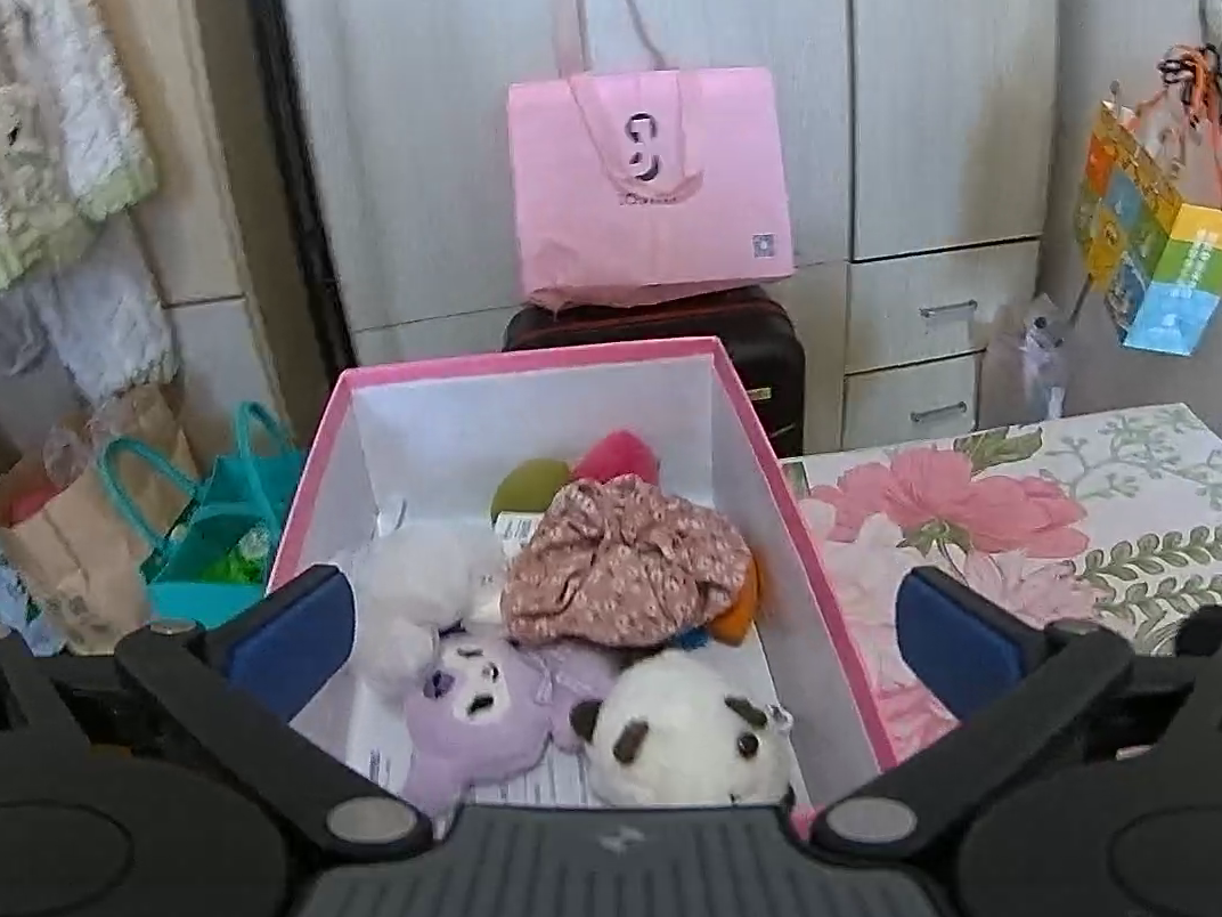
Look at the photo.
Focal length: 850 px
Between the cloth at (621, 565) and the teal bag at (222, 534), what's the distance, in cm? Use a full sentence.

The teal bag at (222, 534) lies at a distance from the cloth at (621, 565) of about 86.5 cm.

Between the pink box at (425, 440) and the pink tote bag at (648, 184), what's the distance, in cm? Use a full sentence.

The pink tote bag at (648, 184) lies at a distance from the pink box at (425, 440) of about 58.4 cm.

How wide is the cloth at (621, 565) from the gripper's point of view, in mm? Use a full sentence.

The cloth at (621, 565) is roughly 104 mm across.

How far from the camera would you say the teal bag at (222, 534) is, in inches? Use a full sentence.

The camera is separated from the teal bag at (222, 534) by 40.8 in.

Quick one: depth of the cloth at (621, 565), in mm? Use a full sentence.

In this image, the depth of the cloth at (621, 565) is roughly 361 mm.

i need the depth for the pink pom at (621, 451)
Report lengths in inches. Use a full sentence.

Measured from the camera, the pink pom at (621, 451) is 18.1 in away.

